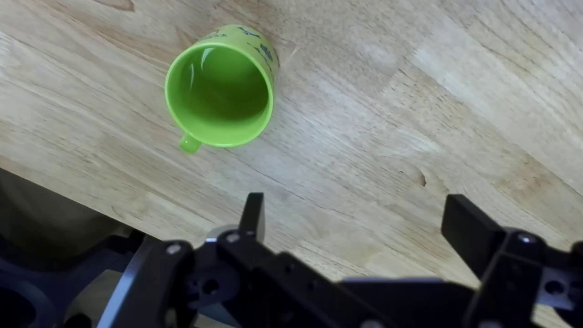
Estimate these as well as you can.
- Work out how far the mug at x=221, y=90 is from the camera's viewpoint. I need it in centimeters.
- approx. 34.8 centimeters
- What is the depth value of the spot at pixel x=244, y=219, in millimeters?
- approx. 130 millimeters
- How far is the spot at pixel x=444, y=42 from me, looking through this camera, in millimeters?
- approx. 328 millimeters
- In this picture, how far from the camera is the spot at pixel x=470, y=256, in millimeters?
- approx. 137 millimeters
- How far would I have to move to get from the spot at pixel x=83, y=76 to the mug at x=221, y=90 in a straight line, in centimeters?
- approx. 14.8 centimeters
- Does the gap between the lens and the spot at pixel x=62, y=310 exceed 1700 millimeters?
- no
